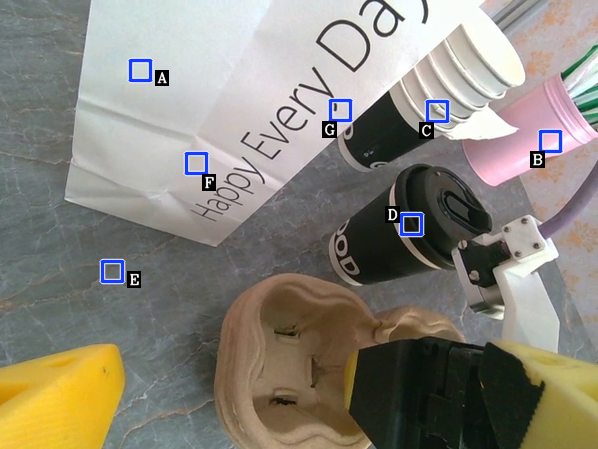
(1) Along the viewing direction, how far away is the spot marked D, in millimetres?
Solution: ~263 millimetres.
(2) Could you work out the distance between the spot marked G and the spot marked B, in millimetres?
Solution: ~507 millimetres.
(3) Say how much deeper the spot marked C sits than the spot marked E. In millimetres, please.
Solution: ~83 millimetres.
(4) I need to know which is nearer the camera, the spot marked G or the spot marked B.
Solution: The spot marked G.
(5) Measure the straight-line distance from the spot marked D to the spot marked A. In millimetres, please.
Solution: ~196 millimetres.
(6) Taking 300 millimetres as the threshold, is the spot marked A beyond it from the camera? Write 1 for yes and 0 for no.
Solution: 0
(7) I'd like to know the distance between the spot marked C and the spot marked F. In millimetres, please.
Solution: ~230 millimetres.
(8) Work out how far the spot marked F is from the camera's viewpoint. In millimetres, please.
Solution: ~206 millimetres.
